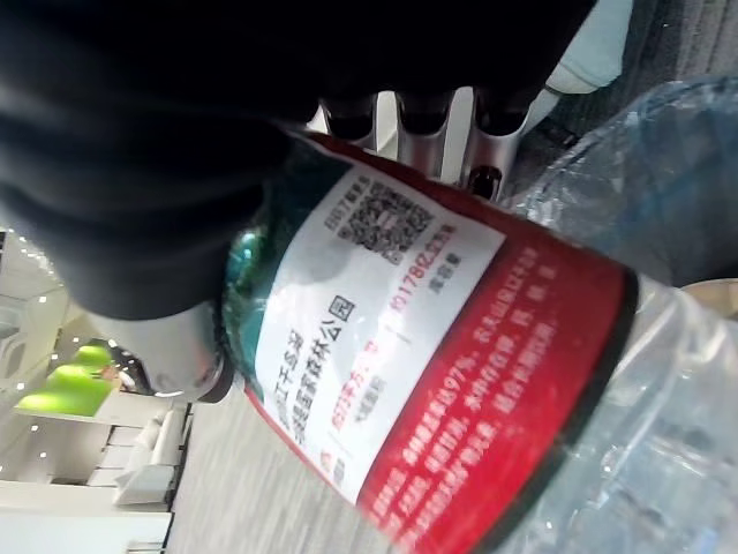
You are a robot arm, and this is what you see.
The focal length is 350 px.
From where the picture was taken, the spot at pixel (423, 141) is about 12.9 cm away.
The actual distance between the spot at pixel (245, 230) and the spot at pixel (374, 392) is close to 4.0 cm.
The distance between the camera and the spot at pixel (374, 392) comes out to 4.8 cm.
Behind the spot at pixel (230, 297), at a greater camera distance, sits the spot at pixel (298, 510), by 112.3 cm.
